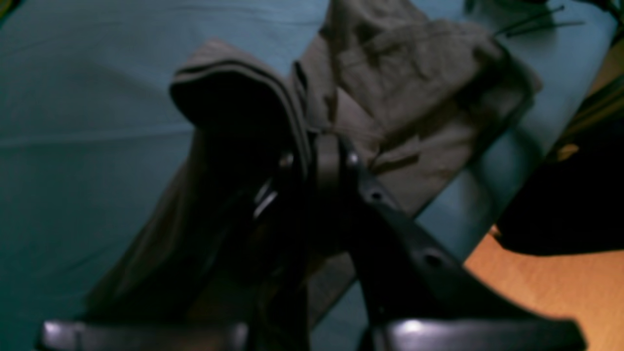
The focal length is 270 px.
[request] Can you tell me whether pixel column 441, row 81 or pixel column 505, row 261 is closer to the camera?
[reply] Pixel column 441, row 81.
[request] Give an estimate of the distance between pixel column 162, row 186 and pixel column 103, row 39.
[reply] 7.0 inches.
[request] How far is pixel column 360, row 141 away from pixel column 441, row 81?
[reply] 3.9 inches.
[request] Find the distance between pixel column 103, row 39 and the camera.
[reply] 10.6 inches.
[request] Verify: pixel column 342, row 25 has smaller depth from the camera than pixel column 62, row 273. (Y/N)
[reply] N.
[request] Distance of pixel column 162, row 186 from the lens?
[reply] 9.0 inches.
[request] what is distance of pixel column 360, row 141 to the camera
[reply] 9.4 inches.
